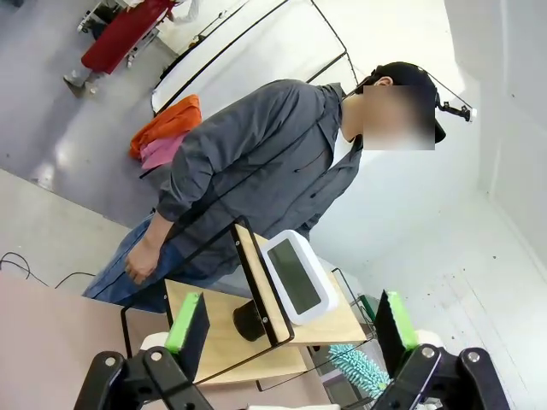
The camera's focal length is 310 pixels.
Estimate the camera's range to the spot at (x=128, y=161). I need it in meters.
2.530m from the camera.
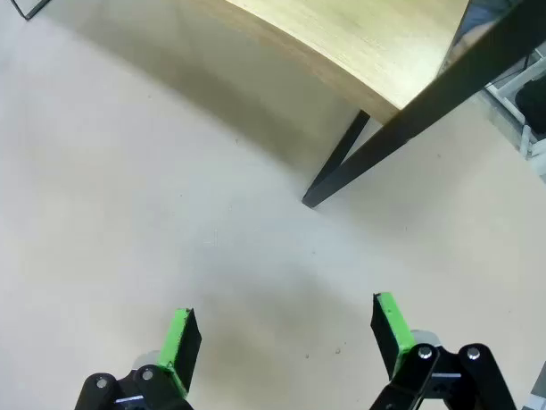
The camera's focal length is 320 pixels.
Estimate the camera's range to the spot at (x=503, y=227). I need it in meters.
0.290m from the camera.
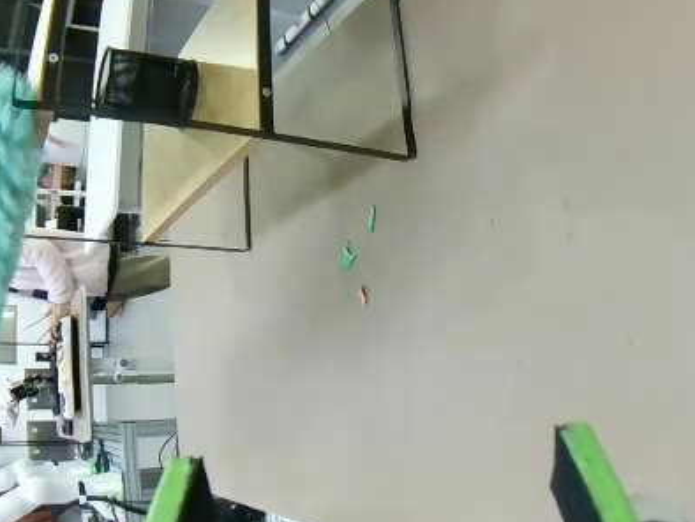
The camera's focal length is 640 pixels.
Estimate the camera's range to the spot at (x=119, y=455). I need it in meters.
2.441m from the camera.
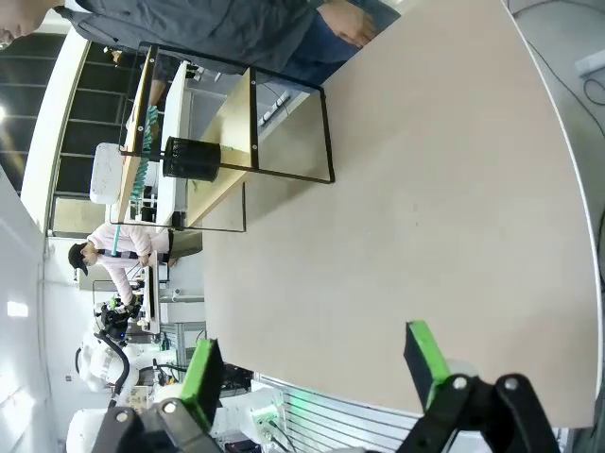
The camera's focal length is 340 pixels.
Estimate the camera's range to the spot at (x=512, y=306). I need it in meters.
0.318m from the camera.
